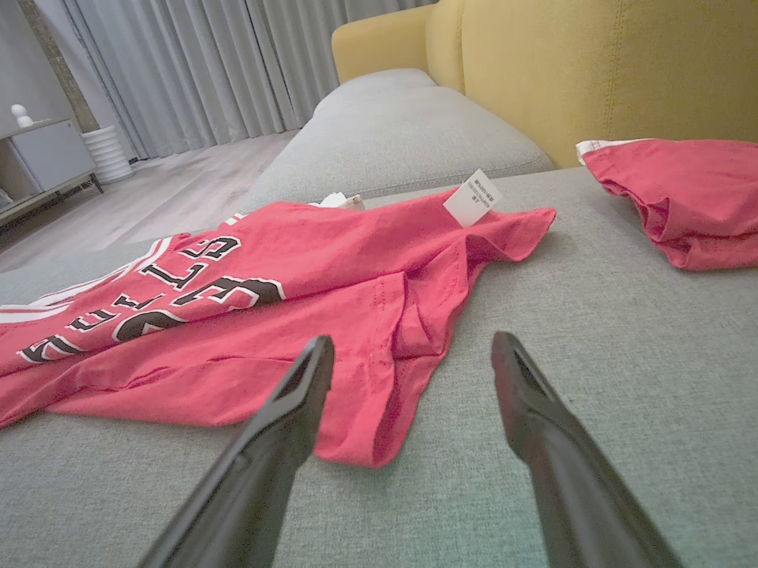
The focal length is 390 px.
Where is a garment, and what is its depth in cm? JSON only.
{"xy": [352, 274], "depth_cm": 24.7}
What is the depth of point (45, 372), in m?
0.228
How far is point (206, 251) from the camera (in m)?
0.292
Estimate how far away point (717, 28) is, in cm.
45.9
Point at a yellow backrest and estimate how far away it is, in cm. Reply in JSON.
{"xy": [612, 69], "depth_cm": 50.8}
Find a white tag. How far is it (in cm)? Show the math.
Location: (474, 198)
Opposite edges: (454, 217), (492, 183)
Size in the image = √((492 − 454)² + (217 − 183)²) = 51 px
Real size ≈ 3.3 cm
Distance = focal length × real size ÷ size in the image = 390 × 3.3 ÷ 51 = 25.2 cm
